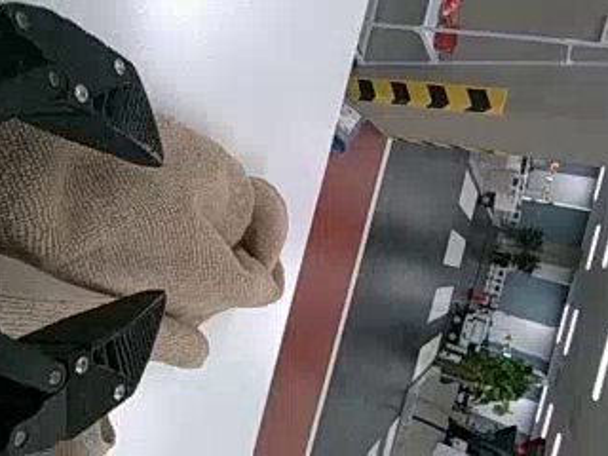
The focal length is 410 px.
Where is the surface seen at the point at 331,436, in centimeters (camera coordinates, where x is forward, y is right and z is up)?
(344.2, 23.2, -174.2)

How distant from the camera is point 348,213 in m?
2.697

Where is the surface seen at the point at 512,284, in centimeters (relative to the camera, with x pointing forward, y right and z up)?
(1331.5, 681.0, -183.4)

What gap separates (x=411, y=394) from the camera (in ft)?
20.006

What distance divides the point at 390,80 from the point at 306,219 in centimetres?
180.1

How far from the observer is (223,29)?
0.300 m

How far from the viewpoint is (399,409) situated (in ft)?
19.187

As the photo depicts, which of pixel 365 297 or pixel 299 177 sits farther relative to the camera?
pixel 365 297

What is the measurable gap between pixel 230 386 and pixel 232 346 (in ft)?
0.150

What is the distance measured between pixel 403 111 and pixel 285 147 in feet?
6.629

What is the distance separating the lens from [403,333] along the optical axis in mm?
4962

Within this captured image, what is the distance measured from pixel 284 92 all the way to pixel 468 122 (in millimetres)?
2019

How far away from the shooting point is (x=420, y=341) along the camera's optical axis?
6.093m

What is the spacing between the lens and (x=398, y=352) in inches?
193.42

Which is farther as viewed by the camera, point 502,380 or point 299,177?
point 502,380

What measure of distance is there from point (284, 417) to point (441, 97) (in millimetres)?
2039

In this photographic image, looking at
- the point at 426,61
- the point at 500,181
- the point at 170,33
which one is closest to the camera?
the point at 170,33

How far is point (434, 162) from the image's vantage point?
4.388 meters

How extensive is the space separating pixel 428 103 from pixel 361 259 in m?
1.406

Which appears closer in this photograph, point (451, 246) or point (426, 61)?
point (426, 61)

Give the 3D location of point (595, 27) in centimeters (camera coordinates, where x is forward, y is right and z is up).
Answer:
(166.8, 121.1, 83.3)

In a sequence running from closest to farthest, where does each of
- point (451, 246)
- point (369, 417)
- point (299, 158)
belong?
point (299, 158), point (369, 417), point (451, 246)

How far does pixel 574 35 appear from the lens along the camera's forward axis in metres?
1.704
